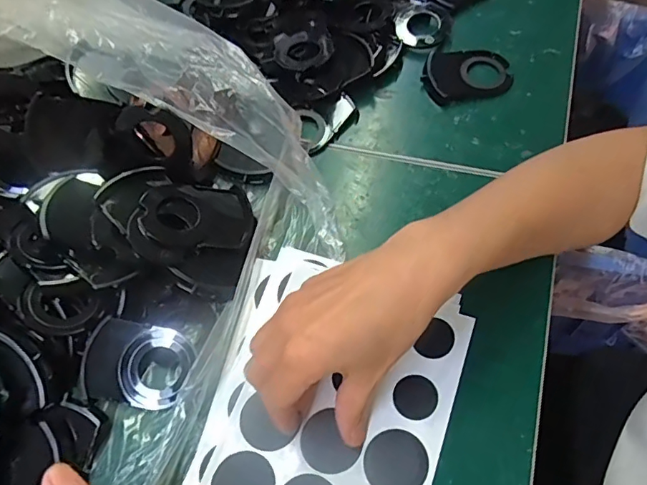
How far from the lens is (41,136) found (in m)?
0.390

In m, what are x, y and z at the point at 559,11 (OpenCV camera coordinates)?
(0.233, -0.226, 0.484)

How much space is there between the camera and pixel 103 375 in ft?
1.124

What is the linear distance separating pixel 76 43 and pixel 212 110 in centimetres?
12.4

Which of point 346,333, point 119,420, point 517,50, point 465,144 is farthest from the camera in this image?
point 517,50

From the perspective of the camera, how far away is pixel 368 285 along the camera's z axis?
264 mm

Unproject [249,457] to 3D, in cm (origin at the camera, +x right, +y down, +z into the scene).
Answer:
(-4.7, 13.8, 31.2)

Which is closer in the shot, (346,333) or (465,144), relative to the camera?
(346,333)

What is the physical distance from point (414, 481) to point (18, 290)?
0.289 m

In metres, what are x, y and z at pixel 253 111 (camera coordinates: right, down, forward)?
(-0.051, -0.097, 0.380)

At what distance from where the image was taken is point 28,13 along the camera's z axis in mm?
397

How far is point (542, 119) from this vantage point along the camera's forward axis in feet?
1.371

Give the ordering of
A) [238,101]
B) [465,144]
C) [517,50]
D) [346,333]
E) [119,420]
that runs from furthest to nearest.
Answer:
[517,50] → [465,144] → [238,101] → [119,420] → [346,333]

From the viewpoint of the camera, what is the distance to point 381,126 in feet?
1.442

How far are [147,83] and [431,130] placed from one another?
0.230 meters

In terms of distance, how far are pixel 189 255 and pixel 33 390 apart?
12.8cm

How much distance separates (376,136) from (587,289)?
460 millimetres

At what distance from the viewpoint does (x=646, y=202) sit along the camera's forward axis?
311 mm

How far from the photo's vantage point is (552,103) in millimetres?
426

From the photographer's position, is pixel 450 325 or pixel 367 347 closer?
pixel 367 347

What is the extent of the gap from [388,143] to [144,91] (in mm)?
196

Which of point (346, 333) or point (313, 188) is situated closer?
point (346, 333)

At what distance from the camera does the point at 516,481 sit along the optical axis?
289 millimetres
